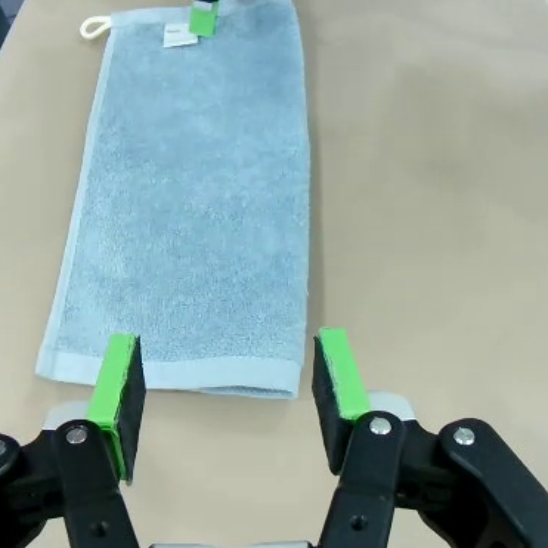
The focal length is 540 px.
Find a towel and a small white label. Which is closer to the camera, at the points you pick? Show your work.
Towel: at (188, 244), depth: about 37.0 cm
Small white label: at (177, 36), depth: about 47.7 cm
Comparison: 37.0 < 47.7
Closer to the camera: towel
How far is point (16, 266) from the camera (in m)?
0.365
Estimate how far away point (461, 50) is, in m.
0.472
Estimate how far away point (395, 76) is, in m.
0.453
